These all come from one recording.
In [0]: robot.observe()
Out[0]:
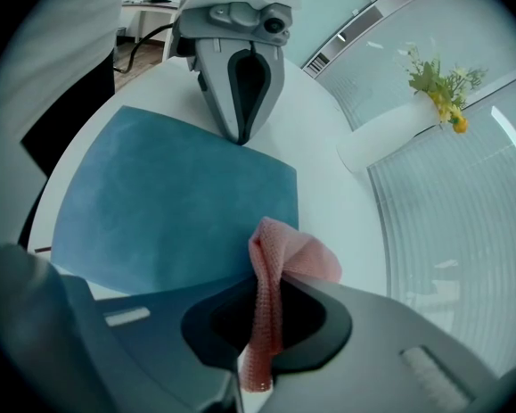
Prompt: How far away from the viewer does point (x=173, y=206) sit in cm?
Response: 9.3

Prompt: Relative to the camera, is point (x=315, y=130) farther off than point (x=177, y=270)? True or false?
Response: True.

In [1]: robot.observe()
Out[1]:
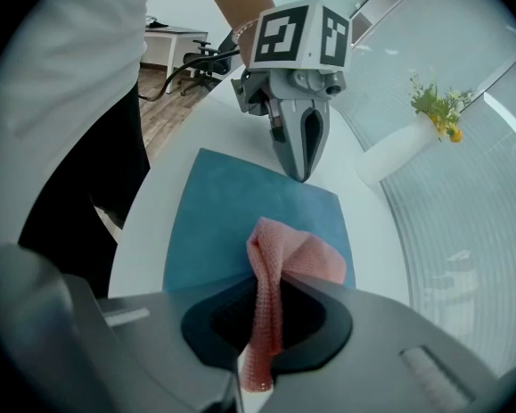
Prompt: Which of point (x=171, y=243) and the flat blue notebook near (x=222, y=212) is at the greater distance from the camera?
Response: flat blue notebook near (x=222, y=212)

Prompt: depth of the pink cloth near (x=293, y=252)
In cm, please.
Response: 11.2

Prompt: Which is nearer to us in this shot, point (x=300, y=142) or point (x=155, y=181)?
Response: point (x=155, y=181)

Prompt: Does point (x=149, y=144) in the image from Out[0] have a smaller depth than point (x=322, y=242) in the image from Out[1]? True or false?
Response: True.

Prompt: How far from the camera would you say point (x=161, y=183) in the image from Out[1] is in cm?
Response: 11.4

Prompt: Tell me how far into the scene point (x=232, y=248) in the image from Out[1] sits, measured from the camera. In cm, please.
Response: 11.0

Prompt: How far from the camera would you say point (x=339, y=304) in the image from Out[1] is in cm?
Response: 5.2

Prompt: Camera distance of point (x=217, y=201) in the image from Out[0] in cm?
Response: 11.1

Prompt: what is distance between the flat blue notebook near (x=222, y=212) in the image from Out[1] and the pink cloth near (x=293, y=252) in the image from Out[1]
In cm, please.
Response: 7.2

